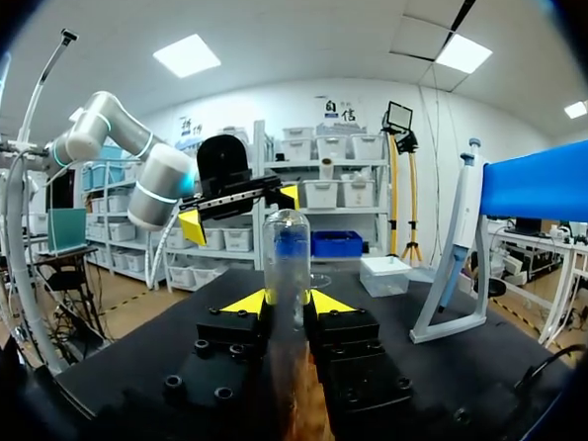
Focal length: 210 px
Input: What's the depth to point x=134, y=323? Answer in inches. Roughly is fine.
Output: Somewhere near 50in.
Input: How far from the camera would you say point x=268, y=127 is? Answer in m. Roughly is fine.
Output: Estimated at 2.33m.
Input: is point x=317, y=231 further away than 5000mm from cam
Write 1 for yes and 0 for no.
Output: 0
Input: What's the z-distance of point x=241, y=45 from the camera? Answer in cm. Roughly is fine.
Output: It's 153cm away.
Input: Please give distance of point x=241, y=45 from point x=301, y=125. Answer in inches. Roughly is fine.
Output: approx 46in
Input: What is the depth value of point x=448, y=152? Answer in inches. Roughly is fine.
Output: Close to 80in.
